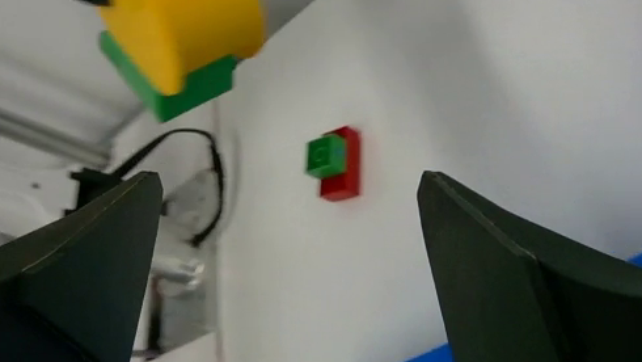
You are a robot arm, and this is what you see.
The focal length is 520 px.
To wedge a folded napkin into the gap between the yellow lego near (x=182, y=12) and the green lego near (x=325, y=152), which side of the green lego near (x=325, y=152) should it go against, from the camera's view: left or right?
left

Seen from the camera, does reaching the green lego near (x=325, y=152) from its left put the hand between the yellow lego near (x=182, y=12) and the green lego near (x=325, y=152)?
yes

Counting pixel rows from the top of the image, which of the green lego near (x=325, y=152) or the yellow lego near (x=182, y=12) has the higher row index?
the green lego

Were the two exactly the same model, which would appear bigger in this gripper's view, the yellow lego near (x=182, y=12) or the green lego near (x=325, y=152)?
the yellow lego

